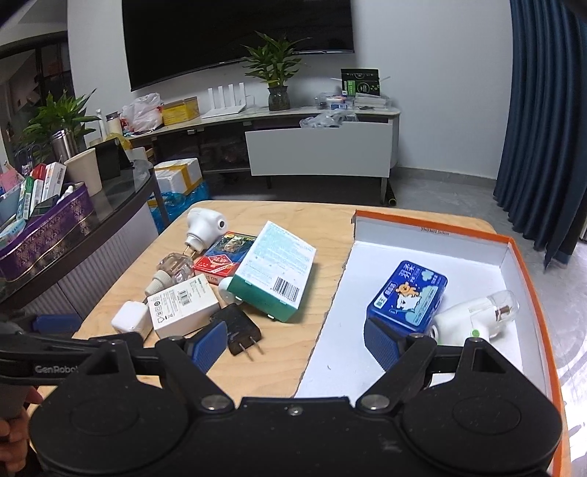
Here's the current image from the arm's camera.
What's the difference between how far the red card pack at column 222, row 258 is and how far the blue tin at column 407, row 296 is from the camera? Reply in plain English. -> My estimate is 10.0 cm.
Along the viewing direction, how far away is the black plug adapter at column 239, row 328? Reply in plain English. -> 25.0 cm or so.
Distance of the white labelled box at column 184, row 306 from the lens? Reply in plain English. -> Estimated at 27.2 cm.
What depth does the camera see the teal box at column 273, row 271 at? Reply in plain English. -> Estimated at 27.8 cm.
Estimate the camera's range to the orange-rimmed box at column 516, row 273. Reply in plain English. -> 25.6 cm or so.
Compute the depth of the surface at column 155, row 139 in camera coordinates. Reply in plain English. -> Approximately 125.7 cm.
